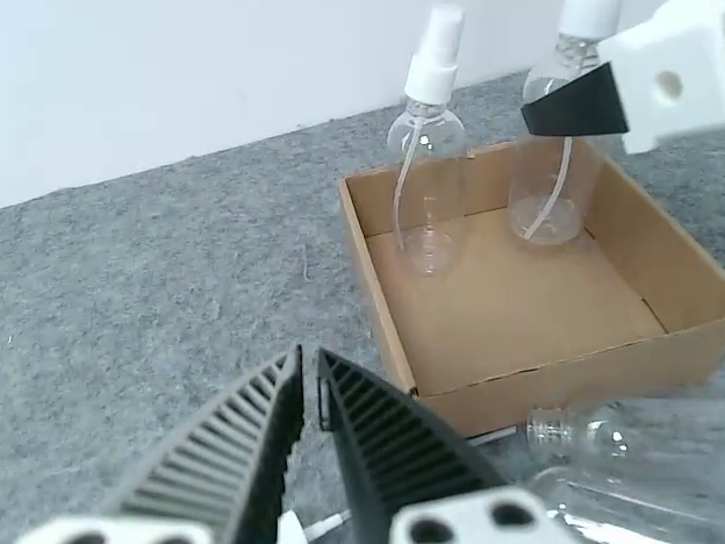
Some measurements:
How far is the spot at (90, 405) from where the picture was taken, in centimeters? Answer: 32.5 cm, roughly.
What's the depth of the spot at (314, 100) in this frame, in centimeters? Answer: 55.0 cm, roughly.
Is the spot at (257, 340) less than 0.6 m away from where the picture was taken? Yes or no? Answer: yes
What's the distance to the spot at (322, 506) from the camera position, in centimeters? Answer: I'd estimate 26.5 cm.
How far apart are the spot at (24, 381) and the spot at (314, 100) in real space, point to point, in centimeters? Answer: The distance is about 36.7 cm.
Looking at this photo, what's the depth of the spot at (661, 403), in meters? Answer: The spot at (661, 403) sits about 0.281 m away.
